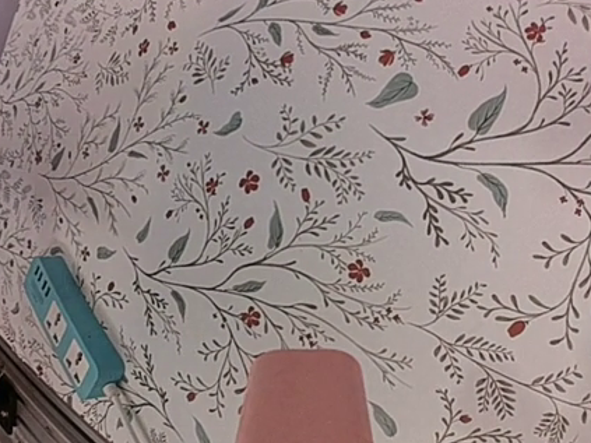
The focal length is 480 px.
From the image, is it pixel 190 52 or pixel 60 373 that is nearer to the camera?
pixel 190 52

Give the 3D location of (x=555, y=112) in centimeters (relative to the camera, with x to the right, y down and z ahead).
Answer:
(14.5, -6.1, 23.5)

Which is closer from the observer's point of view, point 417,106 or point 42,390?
point 417,106

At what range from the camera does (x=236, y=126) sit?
353 millimetres

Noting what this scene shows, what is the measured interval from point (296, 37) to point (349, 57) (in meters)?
0.050

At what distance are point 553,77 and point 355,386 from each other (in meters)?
0.227

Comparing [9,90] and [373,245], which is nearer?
[373,245]

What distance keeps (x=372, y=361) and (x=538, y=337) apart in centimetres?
10.1

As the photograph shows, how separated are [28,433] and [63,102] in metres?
0.411

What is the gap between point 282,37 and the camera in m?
0.337

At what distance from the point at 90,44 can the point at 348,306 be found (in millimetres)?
410

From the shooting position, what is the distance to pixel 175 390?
14.40 inches

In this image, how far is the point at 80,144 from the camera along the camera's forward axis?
1.527 ft

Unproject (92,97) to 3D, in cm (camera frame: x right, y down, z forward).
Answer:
(-21.3, -13.1, 46.2)

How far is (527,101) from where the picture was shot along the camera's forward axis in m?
0.244

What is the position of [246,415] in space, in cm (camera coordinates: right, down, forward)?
(-0.9, 3.7, 8.6)

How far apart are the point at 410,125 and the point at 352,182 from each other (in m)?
0.051

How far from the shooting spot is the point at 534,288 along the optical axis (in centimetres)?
23.5

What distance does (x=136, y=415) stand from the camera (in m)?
0.391

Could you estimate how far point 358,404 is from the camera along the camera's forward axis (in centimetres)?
8.8

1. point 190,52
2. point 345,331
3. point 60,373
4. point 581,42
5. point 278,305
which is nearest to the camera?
point 581,42

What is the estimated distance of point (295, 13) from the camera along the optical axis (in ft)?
1.092

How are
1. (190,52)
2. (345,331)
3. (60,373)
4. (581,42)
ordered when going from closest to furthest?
(581,42)
(345,331)
(190,52)
(60,373)
